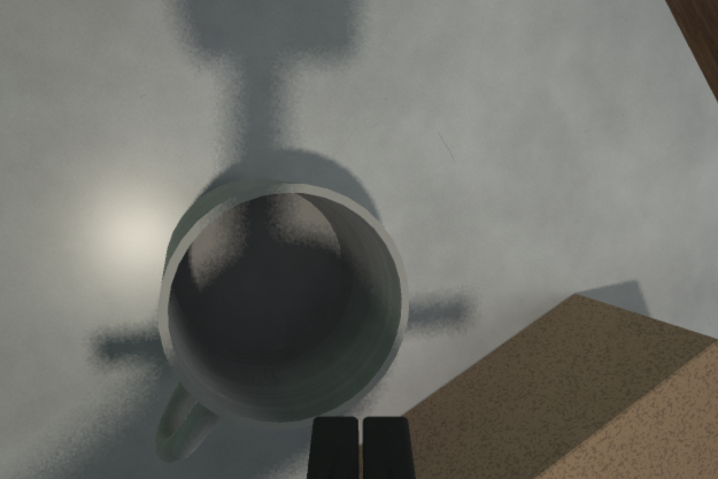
Looking at the gripper, is the mug off to its left or its right?
Left.
Identify whether the box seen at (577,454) is left or right of the gripper in the image.
Right.
For alignment with the box, how much vertical motion in the tool frame does the gripper need?
6.5 cm down.
Check whether the end effector's approach axis comes within 2 cm of point (325,163). (yes/no)
No.
distance from camera to the mug?
26.1 cm.
